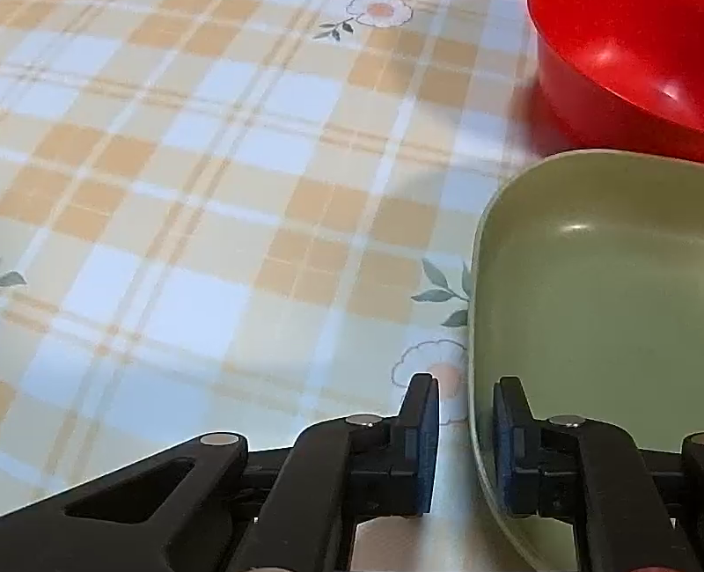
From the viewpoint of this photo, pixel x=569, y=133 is twenty-three centimetres away.
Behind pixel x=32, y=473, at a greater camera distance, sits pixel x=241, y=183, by six centimetres.
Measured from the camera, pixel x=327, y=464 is nine centimetres away.
